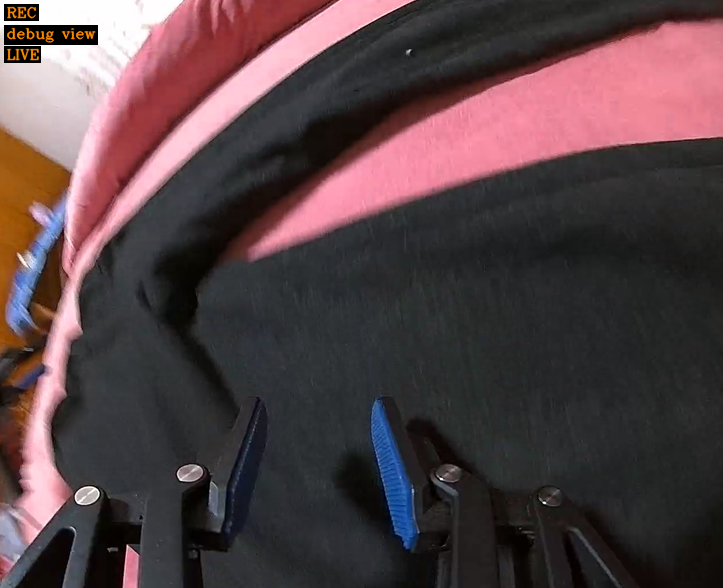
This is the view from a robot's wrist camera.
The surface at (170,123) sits 61.6 centimeters from the camera.
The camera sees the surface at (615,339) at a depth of 10.7 centimeters.
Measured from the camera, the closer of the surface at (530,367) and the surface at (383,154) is the surface at (530,367).
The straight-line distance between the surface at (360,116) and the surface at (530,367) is 21.5 centimeters.
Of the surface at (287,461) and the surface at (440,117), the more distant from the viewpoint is the surface at (440,117).
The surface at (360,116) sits 24.7 centimeters from the camera.
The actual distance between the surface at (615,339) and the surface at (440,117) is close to 18.0 centimeters.
